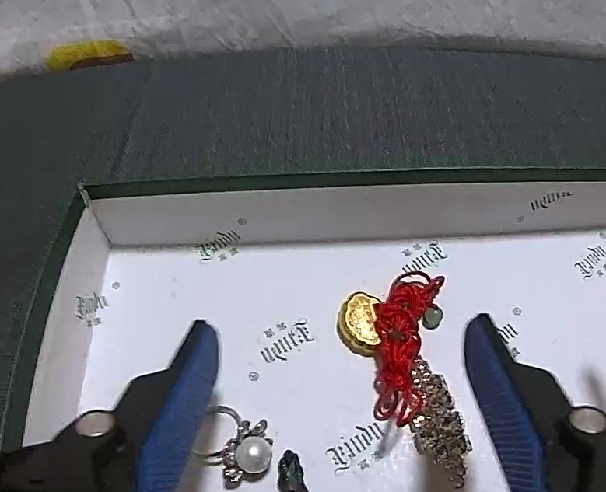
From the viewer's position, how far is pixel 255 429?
13.6cm

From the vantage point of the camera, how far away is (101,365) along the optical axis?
0.155m

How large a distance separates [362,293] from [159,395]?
0.298ft

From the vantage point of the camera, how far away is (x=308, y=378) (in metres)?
0.150

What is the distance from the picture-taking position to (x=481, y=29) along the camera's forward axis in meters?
0.307

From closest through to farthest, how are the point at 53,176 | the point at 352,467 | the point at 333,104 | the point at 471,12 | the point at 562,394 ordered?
the point at 562,394 → the point at 352,467 → the point at 53,176 → the point at 333,104 → the point at 471,12

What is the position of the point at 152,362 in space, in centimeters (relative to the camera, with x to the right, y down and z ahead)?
(-5.2, 4.1, 15.5)

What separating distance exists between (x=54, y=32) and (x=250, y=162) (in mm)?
229

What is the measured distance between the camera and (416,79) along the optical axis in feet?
0.908

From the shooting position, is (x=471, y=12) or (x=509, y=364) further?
(x=471, y=12)

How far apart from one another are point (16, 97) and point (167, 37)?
4.87 inches

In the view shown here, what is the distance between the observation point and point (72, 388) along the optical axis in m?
0.144

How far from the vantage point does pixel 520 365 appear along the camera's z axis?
9.0 cm

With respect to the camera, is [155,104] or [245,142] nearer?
[245,142]

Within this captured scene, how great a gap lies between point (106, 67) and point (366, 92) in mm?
192

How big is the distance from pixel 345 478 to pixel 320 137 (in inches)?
6.71

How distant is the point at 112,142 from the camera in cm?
24.7

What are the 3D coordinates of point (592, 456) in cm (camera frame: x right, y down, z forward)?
(4.6, 3.5, 6.1)

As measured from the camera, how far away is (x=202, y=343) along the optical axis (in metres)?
0.109

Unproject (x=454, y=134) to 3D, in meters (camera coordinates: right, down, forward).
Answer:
(0.081, -0.060, 0.242)

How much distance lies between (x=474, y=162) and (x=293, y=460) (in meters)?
0.170

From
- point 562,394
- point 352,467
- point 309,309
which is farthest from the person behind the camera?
point 309,309

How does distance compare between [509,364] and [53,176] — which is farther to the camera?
[53,176]
